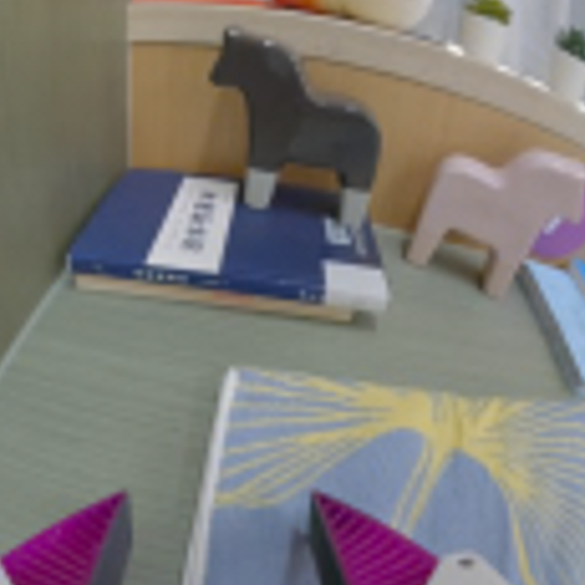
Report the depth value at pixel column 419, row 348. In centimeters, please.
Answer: Close to 32.4 centimeters.
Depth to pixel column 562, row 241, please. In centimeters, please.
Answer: Close to 43.5 centimeters.
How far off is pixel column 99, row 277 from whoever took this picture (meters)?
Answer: 0.300 meters.
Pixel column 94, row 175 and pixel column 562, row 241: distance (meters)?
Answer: About 0.487 meters apart.
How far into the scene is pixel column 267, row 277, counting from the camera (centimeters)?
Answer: Maybe 30.3 centimeters.
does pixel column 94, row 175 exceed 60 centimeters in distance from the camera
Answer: No
